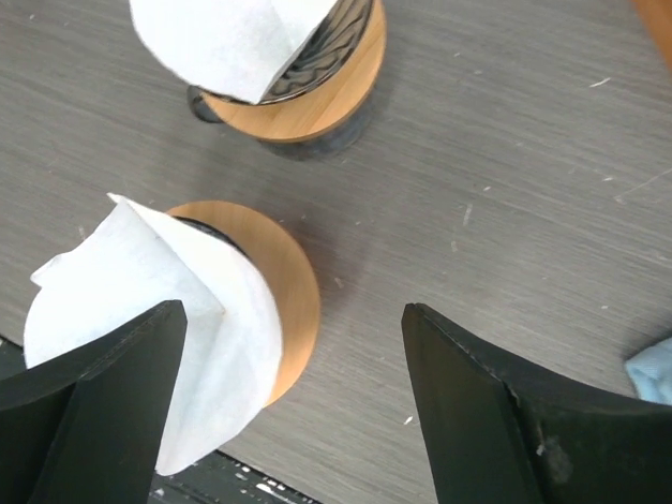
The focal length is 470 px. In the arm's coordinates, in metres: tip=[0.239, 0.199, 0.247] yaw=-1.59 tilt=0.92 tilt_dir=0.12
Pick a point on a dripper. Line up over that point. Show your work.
Dripper: at (290, 294)
Spot straight below the gripper: (347, 286)
Offset right in the picture ~ -0.018 m
Offset up in the picture ~ 0.001 m
Picture right, in the arm's axes = (cos(yaw), sin(yaw)) = (cos(-1.59), sin(-1.59)) = (-0.019, -1.000)
Picture up, in the arm's axes = (-sin(yaw), cos(yaw)) = (1.000, -0.019)
Move = offset right * picture right + offset up * picture up = -0.018 * (-0.019, -1.000) + 0.001 * (1.000, -0.019) = (0.001, 0.018) m
Target = tip + move = (0.239, 0.199) + (0.001, 0.018) = (0.240, 0.217) m
Distance to move = sqrt(0.001**2 + 0.018**2) = 0.018 m
Lined up before the move (within 0.02 m)? 0.018 < 0.02, so yes
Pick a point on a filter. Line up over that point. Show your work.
Filter: at (173, 262)
Spot straight below the gripper: (347, 286)
Offset right in the picture ~ -0.045 m
Offset up in the picture ~ 0.016 m
Picture right, in the arm's axes = (cos(yaw), sin(yaw)) = (cos(-1.59), sin(-1.59)) = (-0.019, -1.000)
Picture up, in the arm's axes = (-sin(yaw), cos(yaw)) = (1.000, -0.019)
Move = offset right * picture right + offset up * picture up = -0.045 * (-0.019, -1.000) + 0.016 * (1.000, -0.019) = (0.017, 0.045) m
Target = tip + move = (0.239, 0.199) + (0.017, 0.045) = (0.256, 0.244) m
Distance to move = sqrt(0.017**2 + 0.045**2) = 0.048 m
Lined up before the move (within 0.02 m)? 0.048 >= 0.02, so no
